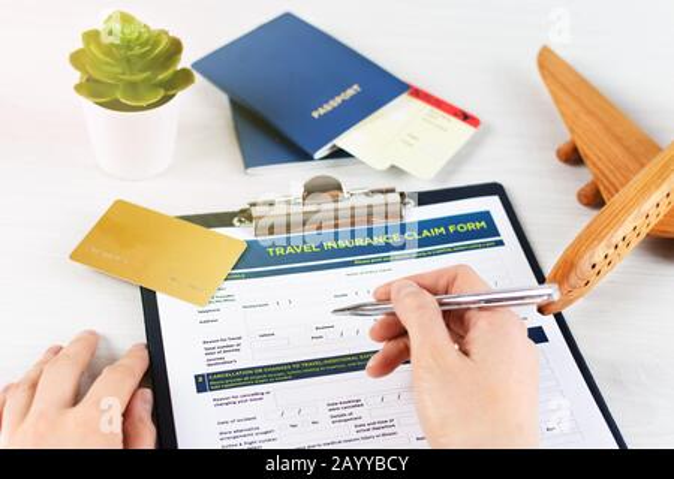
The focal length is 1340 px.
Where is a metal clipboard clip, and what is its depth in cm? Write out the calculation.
Pixel: (324, 208)
Endpoints: (234, 219), (411, 199)
Apparent size = √((411 - 234)² + (219 - 199)²) = 178 px
Physical size ≈ 11.0 cm
Depth = focal length × physical size / apparent size = 1340 × 11.0 / 178 = 82.8 cm
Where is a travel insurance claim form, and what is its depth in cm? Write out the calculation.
Pixel: (324, 357)
Endpoints: (167, 361), (553, 321)
Apparent size = √((553 - 167)² + (361 - 321)²) = 388 px
Physical size ≈ 22.1 cm
Depth = focal length × physical size / apparent size = 1340 × 22.1 / 388 = 76.3 cm
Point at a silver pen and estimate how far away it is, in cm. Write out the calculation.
Pixel: (465, 300)
Endpoints: (333, 312), (557, 294)
Apparent size = √((557 - 333)² + (312 - 294)²) = 225 px
Physical size ≈ 12.0 cm
Depth = focal length × physical size / apparent size = 1340 × 12.0 / 225 = 71.5 cm
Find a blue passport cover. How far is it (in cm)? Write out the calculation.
Pixel: (300, 81)
Endpoints: (195, 62), (385, 104)
Apparent size = √((385 - 195)² + (104 - 62)²) = 195 px
Physical size ≈ 13.2 cm
Depth = focal length × physical size / apparent size = 1340 × 13.2 / 195 = 90.7 cm
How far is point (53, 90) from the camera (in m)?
0.897
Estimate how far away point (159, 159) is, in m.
0.842
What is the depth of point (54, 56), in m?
0.922
